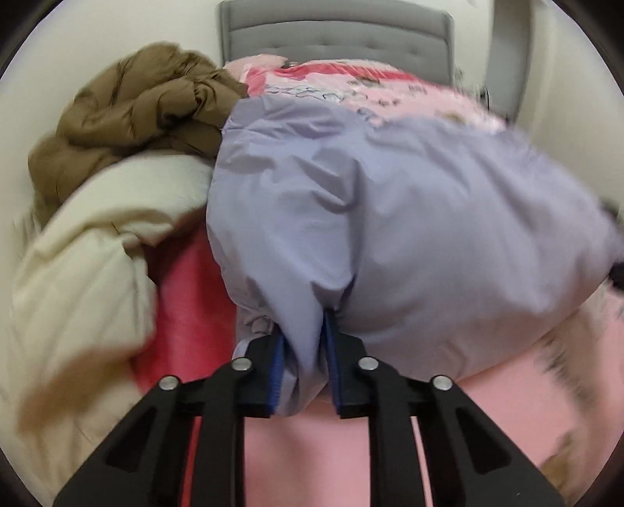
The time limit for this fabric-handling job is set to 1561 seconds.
What distance separates the bed at <309, 461> from the camera? (Unit: mm)

About 121 mm.

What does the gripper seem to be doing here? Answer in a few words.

Handling a piece of fabric

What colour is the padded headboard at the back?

The padded headboard is grey.

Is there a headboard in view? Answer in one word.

Yes

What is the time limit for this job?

The time limit for this job is 1561 seconds.

